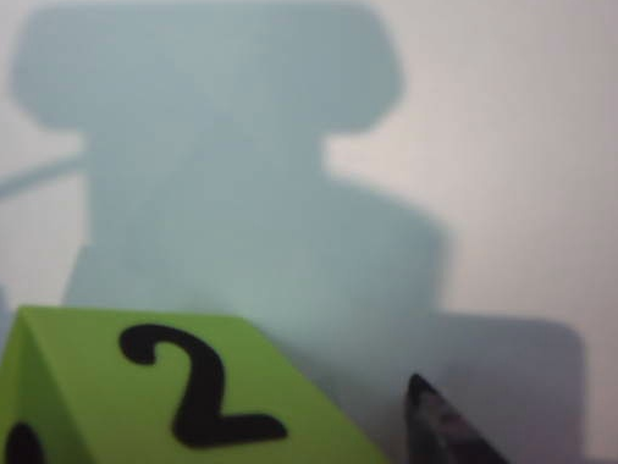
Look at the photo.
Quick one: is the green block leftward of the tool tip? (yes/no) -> Yes.
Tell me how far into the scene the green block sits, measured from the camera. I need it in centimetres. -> 8.3 cm, roughly.
